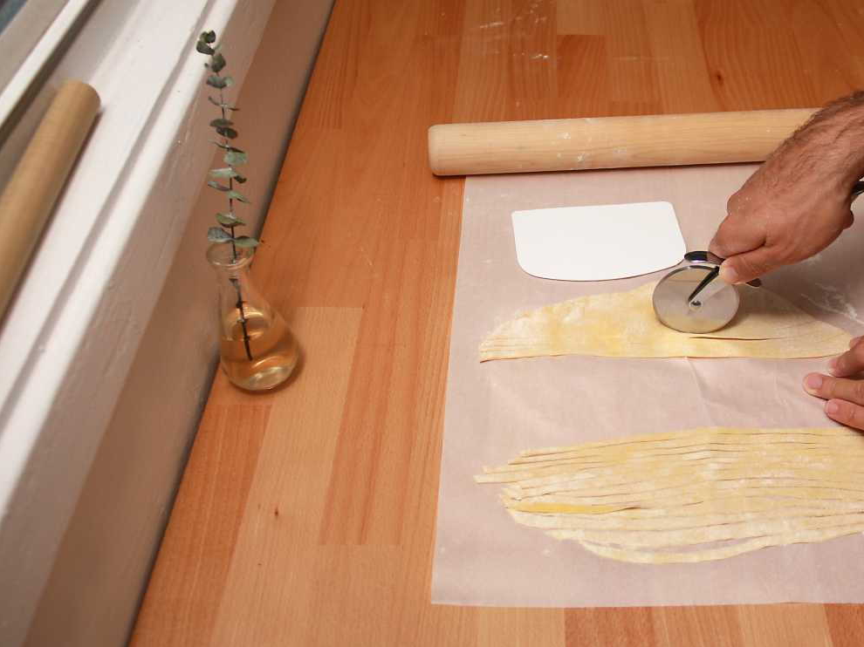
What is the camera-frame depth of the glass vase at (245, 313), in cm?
75.6
